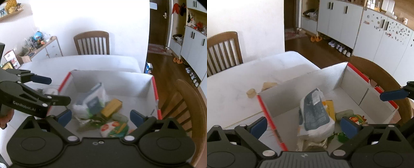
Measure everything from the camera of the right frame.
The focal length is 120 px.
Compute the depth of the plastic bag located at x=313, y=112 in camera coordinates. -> Roughly 24.2cm
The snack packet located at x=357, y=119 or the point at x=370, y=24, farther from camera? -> The point at x=370, y=24
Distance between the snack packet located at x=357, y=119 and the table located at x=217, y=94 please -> Roughly 46.9cm
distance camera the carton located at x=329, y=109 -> Roughly 31.9cm
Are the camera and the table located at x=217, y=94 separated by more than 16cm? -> Yep
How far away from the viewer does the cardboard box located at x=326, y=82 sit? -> Roughly 36.2cm
